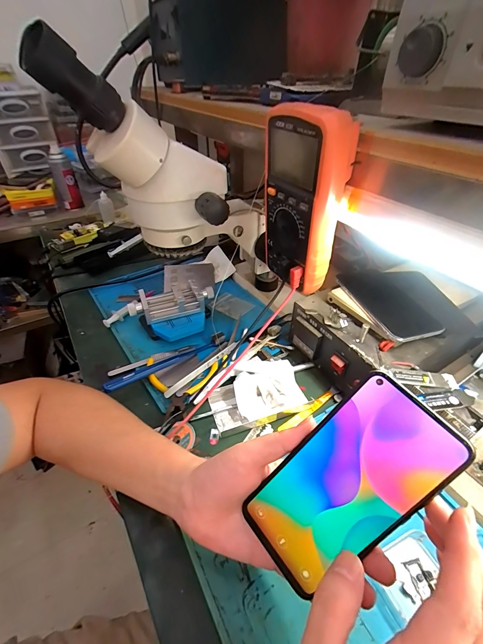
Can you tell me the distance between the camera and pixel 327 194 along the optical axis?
0.276m

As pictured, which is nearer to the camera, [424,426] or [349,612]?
[349,612]

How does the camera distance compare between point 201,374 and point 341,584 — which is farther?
point 201,374

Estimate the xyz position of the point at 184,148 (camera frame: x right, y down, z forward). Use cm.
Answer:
(-6.3, -19.2, 33.1)

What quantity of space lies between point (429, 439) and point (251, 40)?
35.90 inches

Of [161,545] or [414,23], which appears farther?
[161,545]

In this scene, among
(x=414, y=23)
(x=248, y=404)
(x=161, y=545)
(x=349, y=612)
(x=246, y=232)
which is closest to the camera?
(x=349, y=612)

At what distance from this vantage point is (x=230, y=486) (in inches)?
9.09

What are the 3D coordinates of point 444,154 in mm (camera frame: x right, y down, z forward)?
(146, -121, 215)

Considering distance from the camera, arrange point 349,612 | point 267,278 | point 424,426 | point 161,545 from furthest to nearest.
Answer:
point 267,278 > point 161,545 > point 424,426 > point 349,612

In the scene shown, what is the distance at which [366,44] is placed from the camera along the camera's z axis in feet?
1.085

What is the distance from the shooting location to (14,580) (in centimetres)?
83.1

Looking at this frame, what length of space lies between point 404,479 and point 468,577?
52 millimetres

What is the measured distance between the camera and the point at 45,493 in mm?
1013

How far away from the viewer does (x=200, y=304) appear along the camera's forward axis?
509mm

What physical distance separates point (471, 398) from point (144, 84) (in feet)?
2.580

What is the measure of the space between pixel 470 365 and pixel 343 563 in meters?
0.400

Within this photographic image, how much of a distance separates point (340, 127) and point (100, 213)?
30.25 inches

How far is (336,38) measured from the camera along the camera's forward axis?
1.607 feet

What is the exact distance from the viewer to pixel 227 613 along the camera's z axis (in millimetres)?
243

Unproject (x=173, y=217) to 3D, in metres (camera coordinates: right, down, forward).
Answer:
(-0.083, -0.128, 0.364)

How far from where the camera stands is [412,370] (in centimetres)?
32.7

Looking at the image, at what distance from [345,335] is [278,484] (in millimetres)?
208
